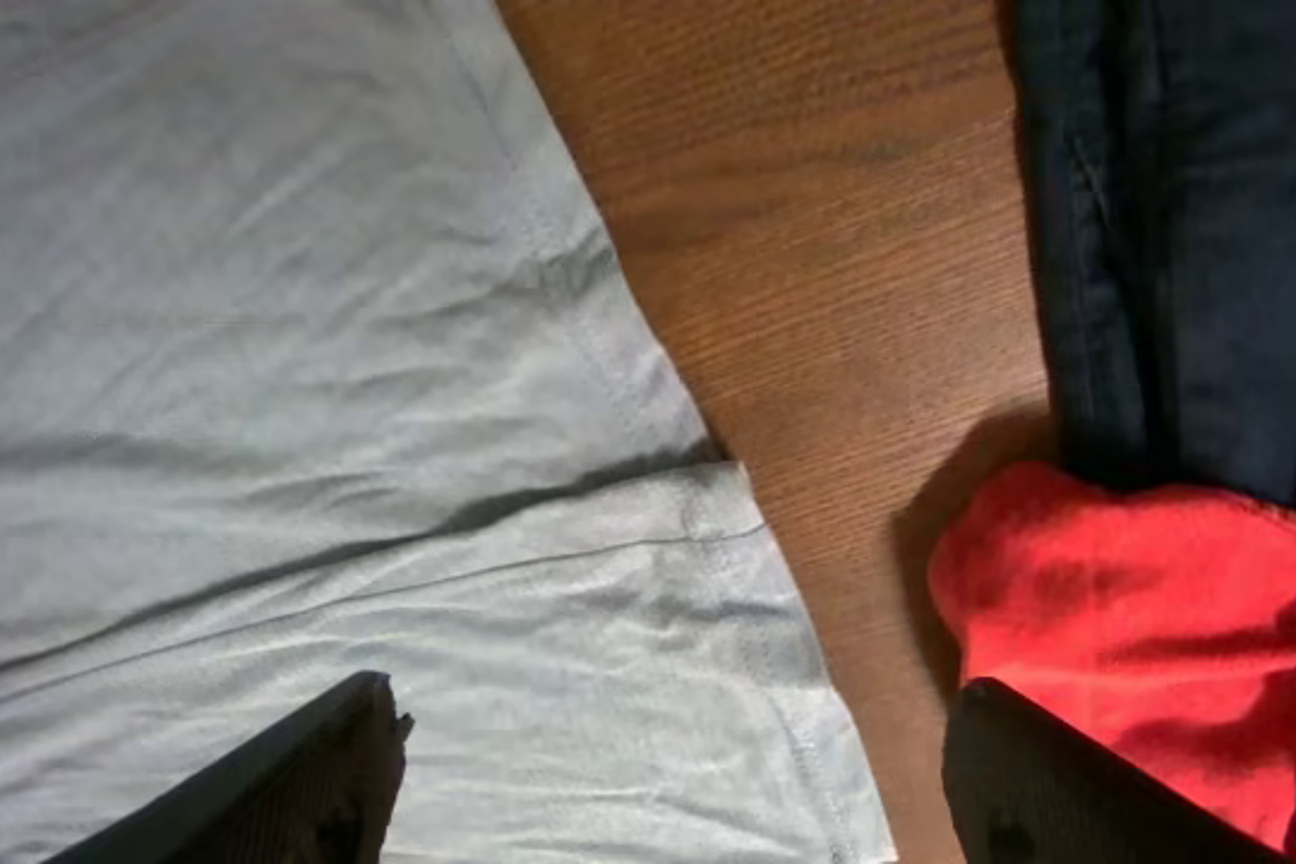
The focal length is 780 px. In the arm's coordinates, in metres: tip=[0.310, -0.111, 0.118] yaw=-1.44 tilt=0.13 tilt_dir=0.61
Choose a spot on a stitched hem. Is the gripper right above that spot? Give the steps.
Stitched hem: pixel (740, 490)
Going straight down, the gripper lands at: (703, 416)
Gap right in the image ≈ 0.010 m
Gap up in the image ≈ -0.022 m
Image right, in the arm's axes = (cos(yaw), sin(yaw)) = (cos(-1.44), sin(-1.44)) = (0.130, -0.991)
Image up, in the arm's axes = (-sin(yaw), cos(yaw)) = (0.991, 0.130)
Move = gap right × image right + gap up × image up = 0.010 × (0.130, -0.991) + (-0.022) × (0.991, 0.130) = (-0.021, -0.013) m
New position = tip + move = (0.310, -0.111) + (-0.021, -0.013) = (0.289, -0.124) m
Distance to move = √((-0.021)² + (-0.013)²) = 0.025 m
Lined up (within 0.02 m)? 0.025 ≥ 0.02, so no
